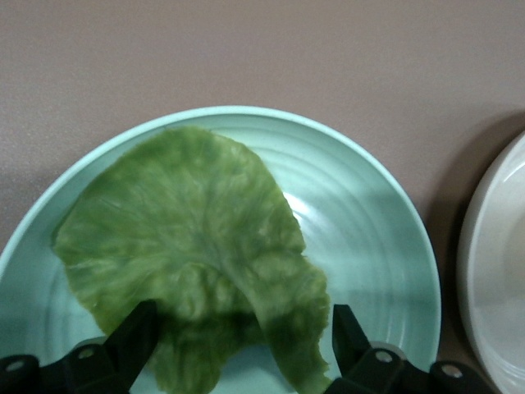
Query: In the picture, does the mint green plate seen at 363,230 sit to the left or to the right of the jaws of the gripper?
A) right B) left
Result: A) right
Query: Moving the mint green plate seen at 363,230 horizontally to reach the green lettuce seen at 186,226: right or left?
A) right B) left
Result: B) left
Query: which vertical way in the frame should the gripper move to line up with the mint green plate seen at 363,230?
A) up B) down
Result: A) up
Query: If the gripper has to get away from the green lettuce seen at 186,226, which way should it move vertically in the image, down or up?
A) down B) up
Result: A) down
